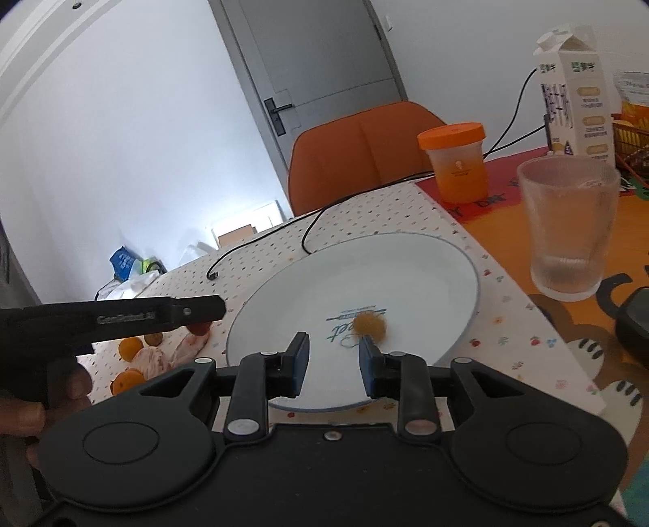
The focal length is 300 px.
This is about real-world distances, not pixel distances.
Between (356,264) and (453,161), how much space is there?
0.214 meters

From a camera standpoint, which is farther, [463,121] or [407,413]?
[463,121]

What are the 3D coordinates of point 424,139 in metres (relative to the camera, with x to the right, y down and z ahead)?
(0.128, -0.182, 0.386)

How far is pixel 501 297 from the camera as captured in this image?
0.220 metres

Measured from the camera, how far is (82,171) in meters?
1.521

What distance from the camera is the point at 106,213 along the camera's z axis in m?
1.691

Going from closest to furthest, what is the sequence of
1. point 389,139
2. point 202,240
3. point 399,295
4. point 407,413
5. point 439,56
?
point 407,413
point 399,295
point 389,139
point 439,56
point 202,240

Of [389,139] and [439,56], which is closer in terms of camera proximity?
[389,139]

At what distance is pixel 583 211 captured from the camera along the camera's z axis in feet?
0.478

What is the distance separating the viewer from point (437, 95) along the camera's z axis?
1.216 metres

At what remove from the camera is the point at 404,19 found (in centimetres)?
107.1

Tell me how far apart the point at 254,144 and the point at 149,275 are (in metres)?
1.275

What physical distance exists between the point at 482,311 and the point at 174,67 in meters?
2.013

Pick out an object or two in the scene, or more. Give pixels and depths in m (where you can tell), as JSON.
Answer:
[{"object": "plate", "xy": [426, 275], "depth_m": 0.262}, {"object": "small brown round fruit", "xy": [369, 323], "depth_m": 0.235}, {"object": "orange-lidded tub", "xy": [456, 161], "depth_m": 0.380}, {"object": "milk carton", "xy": [574, 76]}, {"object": "ribbed glass", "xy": [568, 227]}]

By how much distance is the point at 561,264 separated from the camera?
0.182 metres

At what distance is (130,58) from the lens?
1.256 metres

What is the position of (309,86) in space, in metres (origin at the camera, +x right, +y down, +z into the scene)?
(-0.138, -1.040, 1.512)

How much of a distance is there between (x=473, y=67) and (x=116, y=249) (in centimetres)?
239.5
